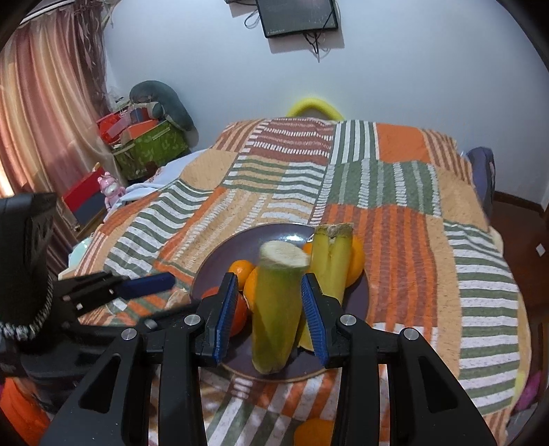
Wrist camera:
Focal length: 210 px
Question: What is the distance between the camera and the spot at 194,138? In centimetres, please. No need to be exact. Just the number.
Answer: 152

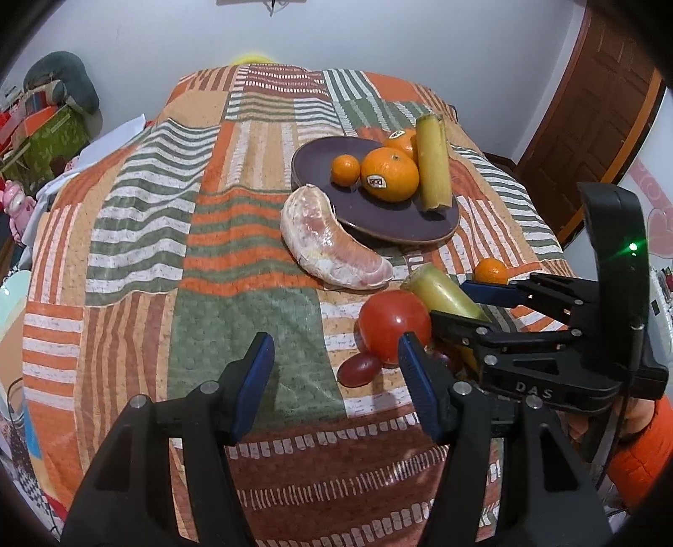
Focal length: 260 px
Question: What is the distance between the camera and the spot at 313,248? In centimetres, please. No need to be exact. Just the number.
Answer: 19

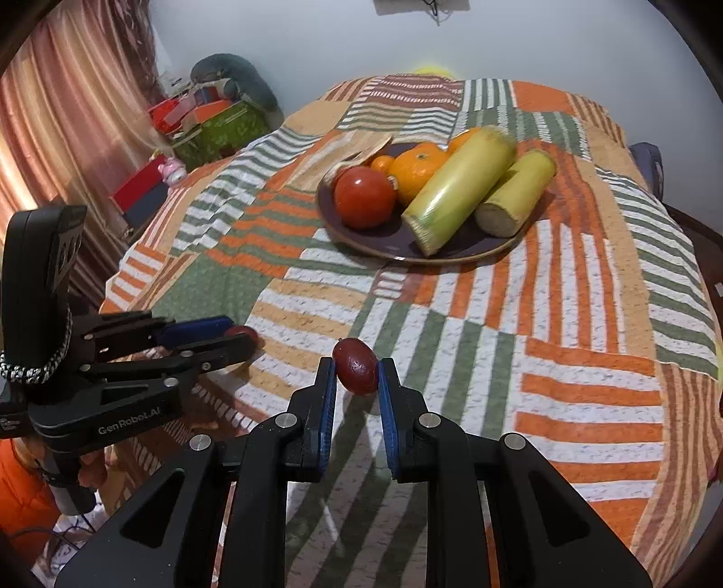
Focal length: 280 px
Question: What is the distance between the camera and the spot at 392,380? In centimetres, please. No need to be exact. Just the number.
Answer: 10

